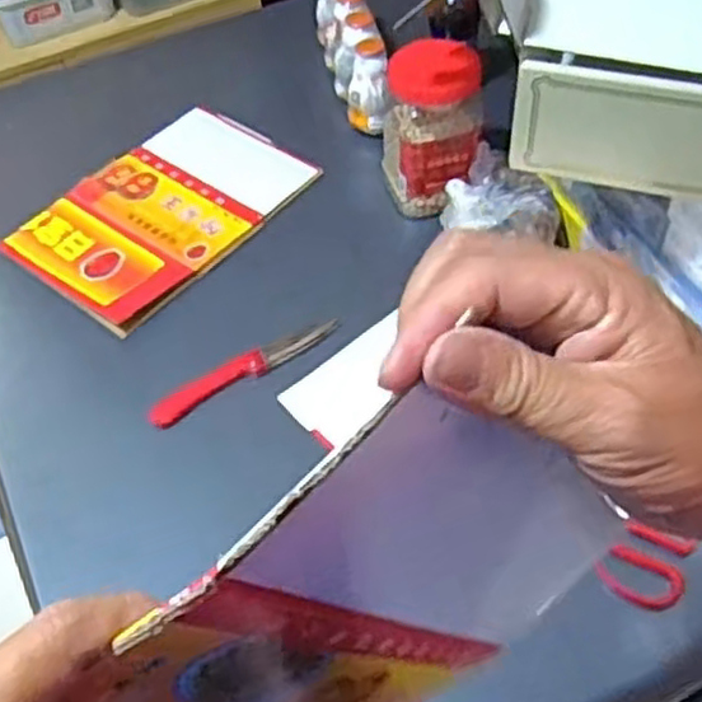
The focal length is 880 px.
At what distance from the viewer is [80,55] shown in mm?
1568

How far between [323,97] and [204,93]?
0.570 feet

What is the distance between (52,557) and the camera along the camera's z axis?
717 mm

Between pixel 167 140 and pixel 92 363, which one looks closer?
pixel 92 363

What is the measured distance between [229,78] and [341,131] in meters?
0.212

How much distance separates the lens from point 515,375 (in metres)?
0.244

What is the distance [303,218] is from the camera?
0.984 meters

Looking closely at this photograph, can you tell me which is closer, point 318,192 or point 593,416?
point 593,416

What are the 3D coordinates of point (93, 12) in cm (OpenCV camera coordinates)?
(-47.1, -61.9, 155.9)

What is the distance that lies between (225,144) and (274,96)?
14.5cm

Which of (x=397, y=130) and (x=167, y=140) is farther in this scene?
(x=167, y=140)

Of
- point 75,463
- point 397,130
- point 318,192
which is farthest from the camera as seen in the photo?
point 318,192

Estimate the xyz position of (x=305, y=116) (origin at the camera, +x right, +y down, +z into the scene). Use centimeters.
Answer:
(-5.7, -29.9, 110.1)

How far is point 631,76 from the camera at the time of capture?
2.041 feet

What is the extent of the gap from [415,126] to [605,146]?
0.275 meters

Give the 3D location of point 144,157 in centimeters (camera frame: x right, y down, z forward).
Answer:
(-24.4, -22.9, 101.9)

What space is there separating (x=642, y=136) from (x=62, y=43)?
123.1 cm

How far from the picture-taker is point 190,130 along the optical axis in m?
1.053

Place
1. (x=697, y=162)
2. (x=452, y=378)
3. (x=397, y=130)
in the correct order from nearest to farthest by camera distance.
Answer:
(x=452, y=378), (x=697, y=162), (x=397, y=130)

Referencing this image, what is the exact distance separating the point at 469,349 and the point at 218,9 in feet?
5.221

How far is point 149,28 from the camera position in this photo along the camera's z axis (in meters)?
1.612

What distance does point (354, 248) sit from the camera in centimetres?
95.4

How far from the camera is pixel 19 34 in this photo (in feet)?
4.909
